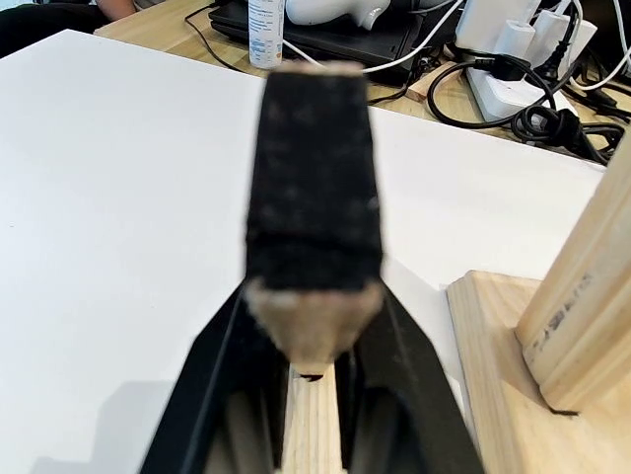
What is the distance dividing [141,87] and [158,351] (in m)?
0.256

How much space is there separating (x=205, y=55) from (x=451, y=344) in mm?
398

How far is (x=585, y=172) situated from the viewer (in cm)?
27.8

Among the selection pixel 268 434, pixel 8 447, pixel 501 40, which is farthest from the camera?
pixel 501 40

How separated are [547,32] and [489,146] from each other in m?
0.181

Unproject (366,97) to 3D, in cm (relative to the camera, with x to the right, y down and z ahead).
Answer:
(0.9, -2.7, 5.4)

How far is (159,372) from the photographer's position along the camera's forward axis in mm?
136

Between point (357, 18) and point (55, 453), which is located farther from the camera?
point (357, 18)

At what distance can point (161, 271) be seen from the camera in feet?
0.548

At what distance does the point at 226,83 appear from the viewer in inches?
12.10

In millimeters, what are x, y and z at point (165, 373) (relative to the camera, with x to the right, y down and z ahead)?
(-68, 58, 136)

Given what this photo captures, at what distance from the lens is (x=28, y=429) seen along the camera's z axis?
0.386 ft

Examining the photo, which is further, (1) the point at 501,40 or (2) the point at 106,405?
(1) the point at 501,40

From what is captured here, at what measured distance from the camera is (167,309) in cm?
15.4

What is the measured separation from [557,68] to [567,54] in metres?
0.019

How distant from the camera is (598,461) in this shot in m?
0.110

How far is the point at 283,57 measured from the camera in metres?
0.363

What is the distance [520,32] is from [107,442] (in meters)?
0.508

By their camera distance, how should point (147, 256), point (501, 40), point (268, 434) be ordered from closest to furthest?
point (268, 434) < point (147, 256) < point (501, 40)

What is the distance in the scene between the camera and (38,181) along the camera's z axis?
19.7cm

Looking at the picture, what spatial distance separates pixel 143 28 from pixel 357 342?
0.508m

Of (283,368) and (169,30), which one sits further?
(169,30)

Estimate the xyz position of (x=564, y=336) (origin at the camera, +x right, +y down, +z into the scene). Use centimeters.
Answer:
(8.9, 3.2, 10.7)
